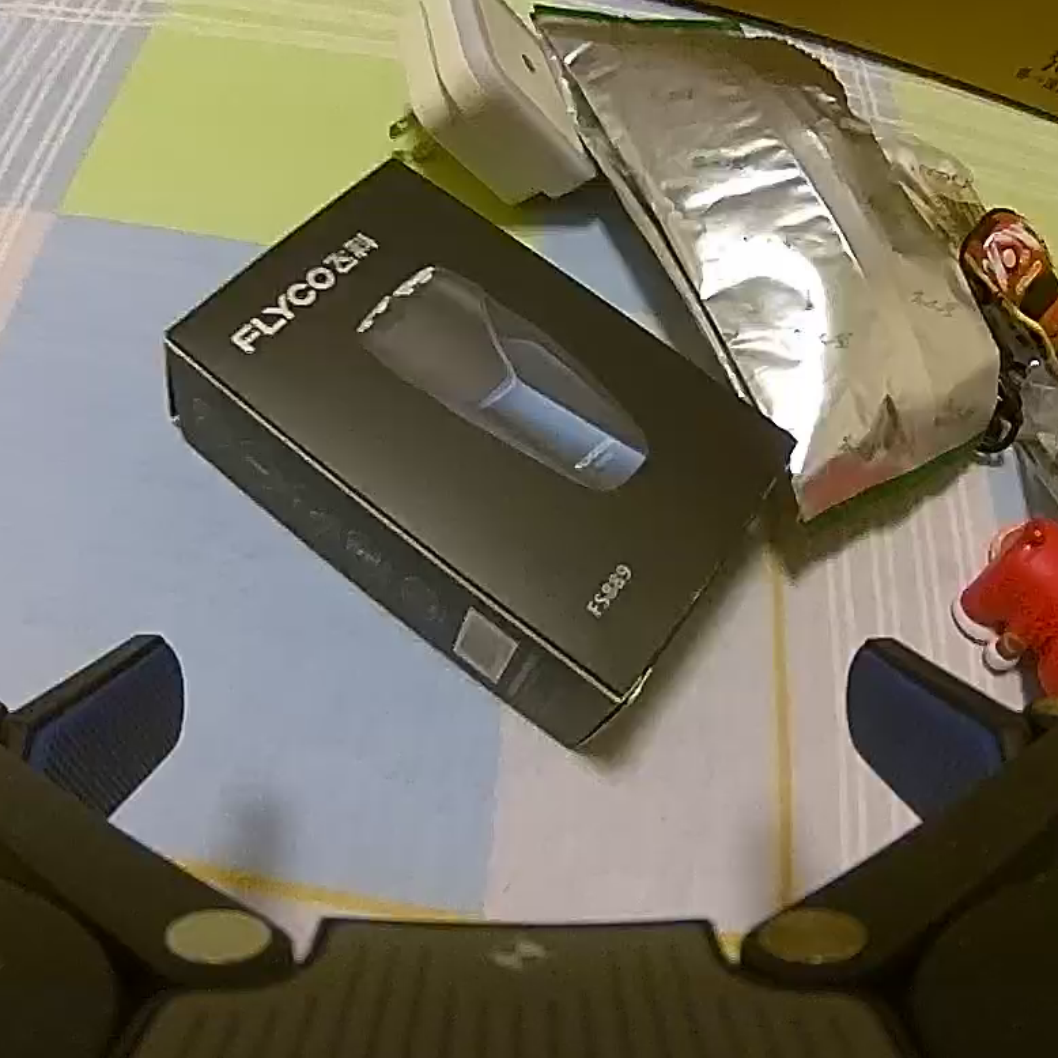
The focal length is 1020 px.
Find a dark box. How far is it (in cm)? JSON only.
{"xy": [525, 475], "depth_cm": 21.4}
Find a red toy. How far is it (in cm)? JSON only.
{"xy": [1054, 597], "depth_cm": 23.7}
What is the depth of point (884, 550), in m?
0.273
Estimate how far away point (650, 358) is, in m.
0.236
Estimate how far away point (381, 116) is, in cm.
33.1
